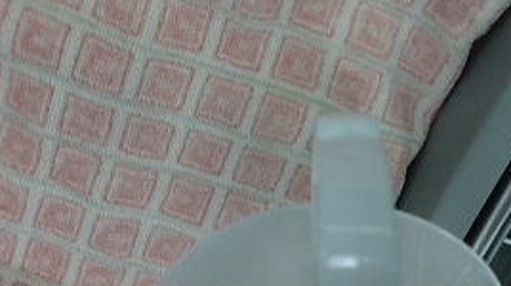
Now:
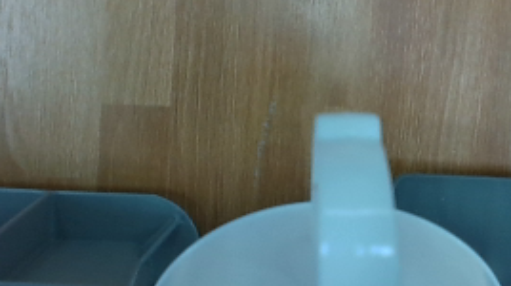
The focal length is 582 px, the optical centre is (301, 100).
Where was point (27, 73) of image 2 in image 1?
out of view
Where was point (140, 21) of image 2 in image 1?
out of view
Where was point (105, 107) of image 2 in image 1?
out of view
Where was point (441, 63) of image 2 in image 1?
out of view
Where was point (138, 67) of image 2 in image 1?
out of view
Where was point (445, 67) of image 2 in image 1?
out of view
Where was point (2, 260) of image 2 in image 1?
out of view
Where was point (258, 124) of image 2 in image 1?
out of view
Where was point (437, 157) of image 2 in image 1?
out of view
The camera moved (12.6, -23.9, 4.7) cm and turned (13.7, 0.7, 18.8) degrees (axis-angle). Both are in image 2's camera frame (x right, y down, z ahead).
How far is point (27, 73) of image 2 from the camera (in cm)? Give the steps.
Same point in image 1: out of view, so can't triangulate
Depth ≈ 23.3 cm
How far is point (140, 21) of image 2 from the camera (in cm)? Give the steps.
Same point in image 1: out of view, so can't triangulate
Depth ≈ 23.6 cm
